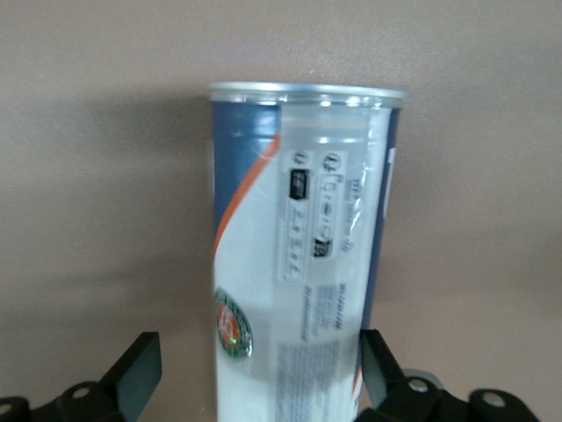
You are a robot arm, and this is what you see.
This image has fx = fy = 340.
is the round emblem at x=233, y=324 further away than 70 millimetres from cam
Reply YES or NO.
YES
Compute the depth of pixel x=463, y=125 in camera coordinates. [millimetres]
173 millimetres
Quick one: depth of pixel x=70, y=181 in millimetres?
184 millimetres
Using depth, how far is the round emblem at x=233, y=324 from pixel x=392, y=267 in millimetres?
102 millimetres
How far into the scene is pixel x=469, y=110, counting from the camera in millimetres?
170 millimetres
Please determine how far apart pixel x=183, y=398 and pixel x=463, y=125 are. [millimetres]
241 millimetres
